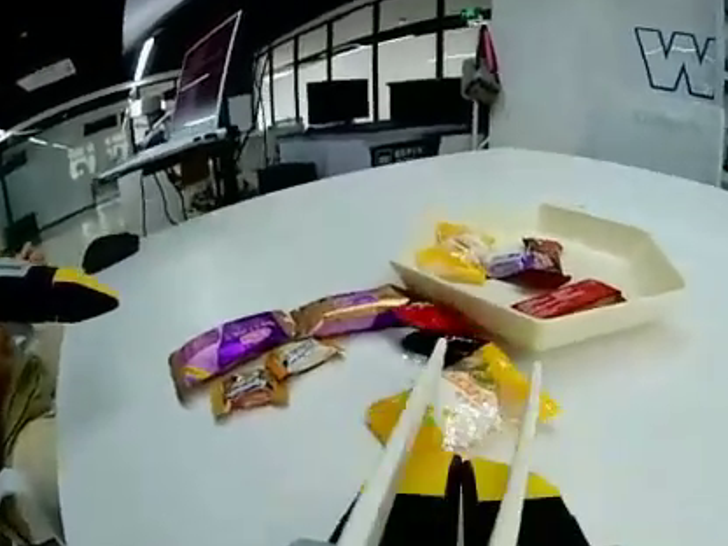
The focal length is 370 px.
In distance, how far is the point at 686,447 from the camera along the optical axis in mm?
103

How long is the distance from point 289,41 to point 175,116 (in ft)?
16.202

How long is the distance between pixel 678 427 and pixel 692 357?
0.065m

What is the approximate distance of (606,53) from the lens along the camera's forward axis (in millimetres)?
1790

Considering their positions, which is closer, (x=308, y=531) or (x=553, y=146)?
(x=308, y=531)

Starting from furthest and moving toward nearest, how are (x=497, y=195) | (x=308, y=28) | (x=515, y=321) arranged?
(x=308, y=28) → (x=497, y=195) → (x=515, y=321)

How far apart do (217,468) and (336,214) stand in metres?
0.376

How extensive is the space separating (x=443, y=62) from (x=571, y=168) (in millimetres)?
3293

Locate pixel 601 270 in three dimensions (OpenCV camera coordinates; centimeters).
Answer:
(19.2, -0.4, 25.7)

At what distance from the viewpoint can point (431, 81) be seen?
321.0cm

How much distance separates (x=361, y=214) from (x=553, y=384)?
1.156 ft

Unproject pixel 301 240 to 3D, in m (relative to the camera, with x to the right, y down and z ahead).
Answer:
(-0.069, -0.035, 0.402)

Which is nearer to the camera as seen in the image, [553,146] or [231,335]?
[231,335]

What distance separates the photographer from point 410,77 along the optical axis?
12.168 ft

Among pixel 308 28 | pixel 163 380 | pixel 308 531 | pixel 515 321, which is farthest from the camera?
pixel 308 28

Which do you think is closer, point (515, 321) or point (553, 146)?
point (515, 321)

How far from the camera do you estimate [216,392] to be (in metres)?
0.187

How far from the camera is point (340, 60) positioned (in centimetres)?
432.0

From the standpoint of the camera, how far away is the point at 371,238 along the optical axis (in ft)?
1.258

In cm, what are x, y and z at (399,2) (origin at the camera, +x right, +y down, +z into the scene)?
(19.2, -309.5, 340.9)

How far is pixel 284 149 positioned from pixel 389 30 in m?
2.190

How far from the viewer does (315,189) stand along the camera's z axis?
2.143ft

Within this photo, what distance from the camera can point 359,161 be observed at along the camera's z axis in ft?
7.432
